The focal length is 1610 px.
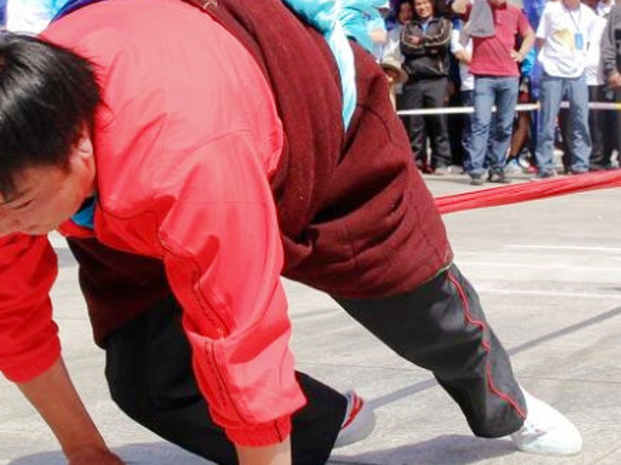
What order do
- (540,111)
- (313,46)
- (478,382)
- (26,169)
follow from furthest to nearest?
(540,111)
(478,382)
(313,46)
(26,169)

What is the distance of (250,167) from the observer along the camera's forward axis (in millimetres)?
2600

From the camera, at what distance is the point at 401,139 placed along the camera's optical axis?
340cm

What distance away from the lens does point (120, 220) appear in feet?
8.61

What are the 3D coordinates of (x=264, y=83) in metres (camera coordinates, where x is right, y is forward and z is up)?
(-0.08, 2.84, 0.26)

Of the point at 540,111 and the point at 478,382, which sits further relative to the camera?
the point at 540,111

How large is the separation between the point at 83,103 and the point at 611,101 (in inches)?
517

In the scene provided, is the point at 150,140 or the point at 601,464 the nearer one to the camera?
the point at 150,140

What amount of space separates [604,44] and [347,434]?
11.6 meters

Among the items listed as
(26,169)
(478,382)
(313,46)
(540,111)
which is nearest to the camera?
(26,169)

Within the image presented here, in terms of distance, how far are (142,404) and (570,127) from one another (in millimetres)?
11872

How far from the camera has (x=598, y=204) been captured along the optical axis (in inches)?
473

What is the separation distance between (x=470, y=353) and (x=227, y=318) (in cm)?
104

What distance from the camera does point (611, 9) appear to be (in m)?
15.1

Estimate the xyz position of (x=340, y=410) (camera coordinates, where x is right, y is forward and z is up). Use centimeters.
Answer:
(7, 369, -41)

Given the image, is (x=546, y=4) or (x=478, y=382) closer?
(x=478, y=382)

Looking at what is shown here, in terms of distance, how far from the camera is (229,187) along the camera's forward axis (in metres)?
2.56

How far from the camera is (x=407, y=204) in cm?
331

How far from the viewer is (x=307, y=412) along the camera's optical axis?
359 cm

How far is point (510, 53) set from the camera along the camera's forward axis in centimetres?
1451

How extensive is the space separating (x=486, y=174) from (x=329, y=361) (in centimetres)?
984

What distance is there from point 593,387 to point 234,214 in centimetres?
249

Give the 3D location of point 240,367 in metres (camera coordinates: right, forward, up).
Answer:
(-0.11, 2.64, -0.22)
